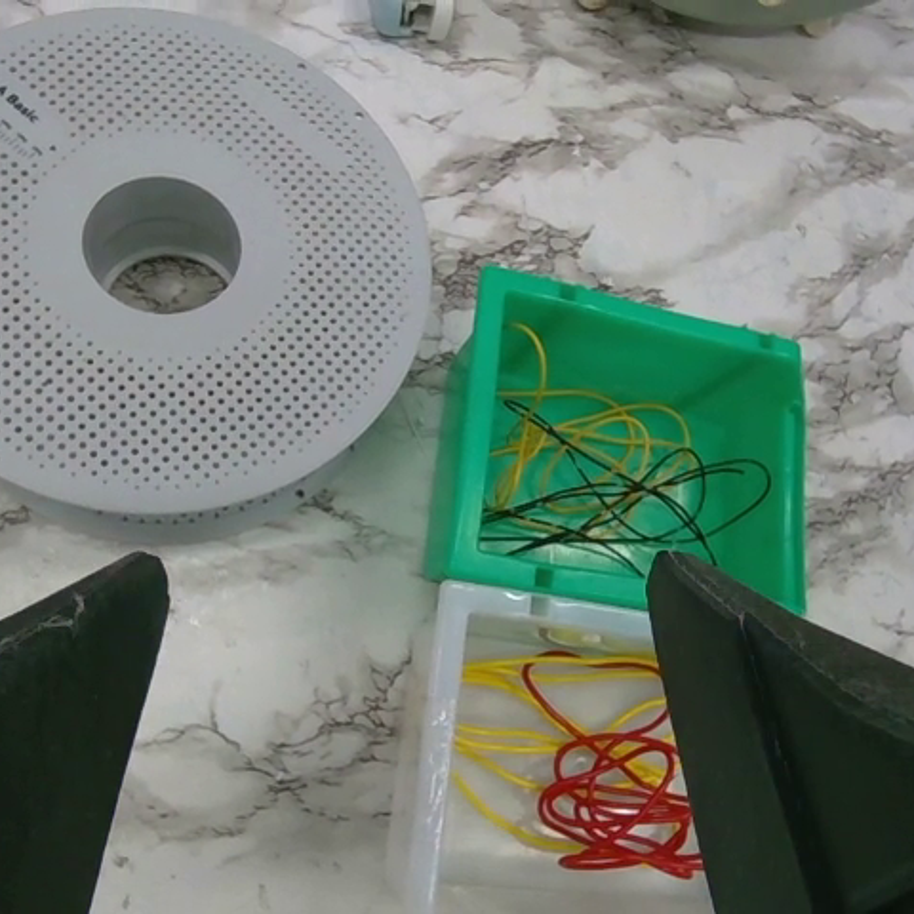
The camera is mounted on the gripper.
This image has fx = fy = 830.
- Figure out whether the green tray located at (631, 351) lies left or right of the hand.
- right
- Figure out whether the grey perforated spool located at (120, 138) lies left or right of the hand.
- left
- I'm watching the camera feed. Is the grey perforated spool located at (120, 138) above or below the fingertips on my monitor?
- above
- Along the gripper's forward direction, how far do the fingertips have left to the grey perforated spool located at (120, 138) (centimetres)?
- around 21 cm
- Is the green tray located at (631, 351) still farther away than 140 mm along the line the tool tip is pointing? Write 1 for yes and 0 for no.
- 1
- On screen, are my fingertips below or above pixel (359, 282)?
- below
